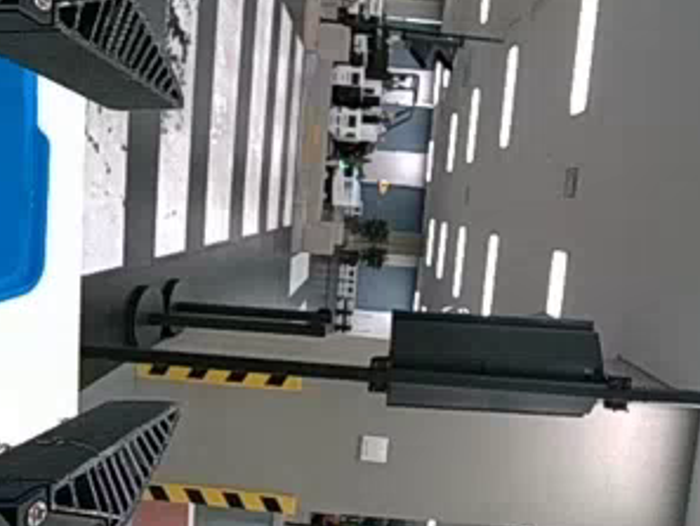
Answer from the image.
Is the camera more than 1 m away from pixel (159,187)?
yes
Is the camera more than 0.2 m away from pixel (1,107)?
yes
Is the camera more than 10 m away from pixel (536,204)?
no
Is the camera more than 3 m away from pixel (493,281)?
yes
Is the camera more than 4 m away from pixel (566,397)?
no
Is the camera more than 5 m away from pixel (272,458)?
no
